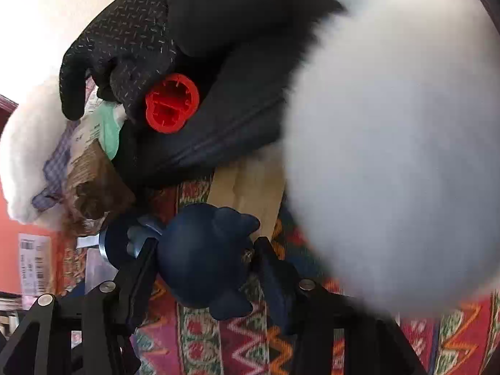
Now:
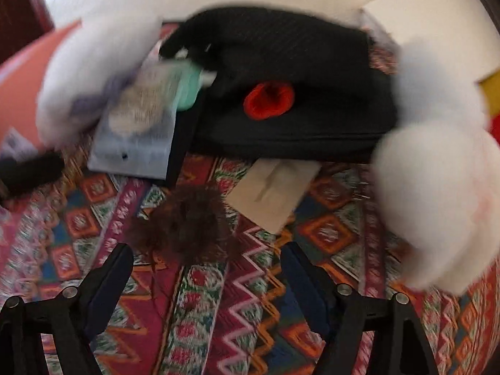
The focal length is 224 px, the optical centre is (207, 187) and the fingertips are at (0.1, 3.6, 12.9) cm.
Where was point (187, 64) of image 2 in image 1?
[102, 108]
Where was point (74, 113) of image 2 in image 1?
[44, 210]
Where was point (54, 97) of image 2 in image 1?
[17, 205]
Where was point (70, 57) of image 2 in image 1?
[7, 168]
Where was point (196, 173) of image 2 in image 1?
[165, 212]
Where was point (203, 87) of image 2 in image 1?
[123, 122]
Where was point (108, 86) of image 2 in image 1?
[49, 173]
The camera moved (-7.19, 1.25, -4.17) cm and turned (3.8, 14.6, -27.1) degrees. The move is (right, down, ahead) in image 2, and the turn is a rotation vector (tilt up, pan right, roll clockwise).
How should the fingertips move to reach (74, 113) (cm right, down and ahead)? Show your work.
Same point in image 1: (44, 210)
Lens distortion: too large to triangulate
Estimated depth: about 17.8 cm
Right of the camera: about -12.7 cm
Down from the camera: about -7.0 cm
Offset = (right, down, depth) - fingertips = (-12.7, -7.0, 17.8) - (0.1, 3.6, 12.9) = (-12.8, -10.6, 4.9) cm
Is that point where the fingertips would close? no
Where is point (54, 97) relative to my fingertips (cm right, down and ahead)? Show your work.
Same point in image 1: (17, 205)
Lens distortion: too large to triangulate
Estimated depth: about 14.8 cm
Right of the camera: about -13.2 cm
Down from the camera: about -7.8 cm
Offset = (right, down, depth) - fingertips = (-13.2, -7.8, 14.8) - (0.1, 3.6, 12.9) = (-13.3, -11.4, 1.9) cm
Is that point where the fingertips would close? no
